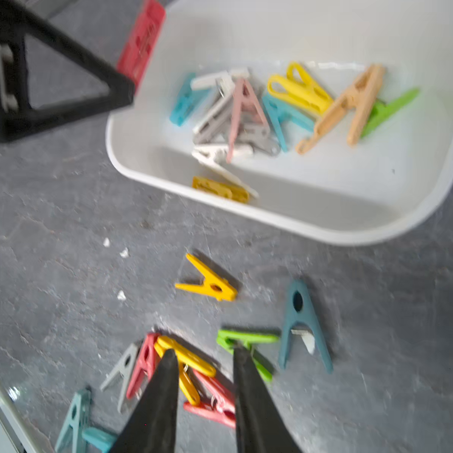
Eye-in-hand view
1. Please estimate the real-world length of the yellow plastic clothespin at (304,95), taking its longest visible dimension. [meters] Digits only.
0.044
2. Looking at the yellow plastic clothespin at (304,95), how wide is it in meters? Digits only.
0.028
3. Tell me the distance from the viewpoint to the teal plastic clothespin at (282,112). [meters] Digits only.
0.222
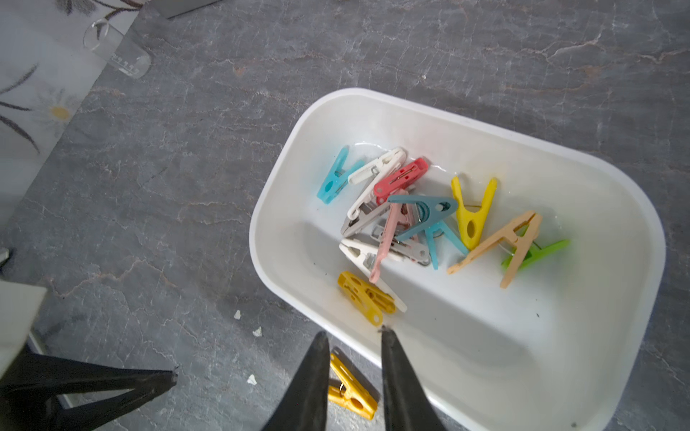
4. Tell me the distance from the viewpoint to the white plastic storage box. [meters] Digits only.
0.184
